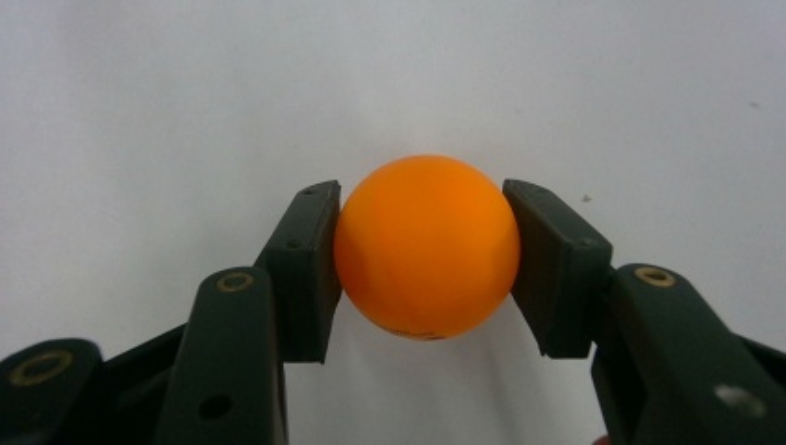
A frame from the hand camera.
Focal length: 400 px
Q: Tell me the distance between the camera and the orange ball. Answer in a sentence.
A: The orange ball sits about 8 centimeters away.
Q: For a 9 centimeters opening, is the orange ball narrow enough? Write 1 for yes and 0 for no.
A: 1
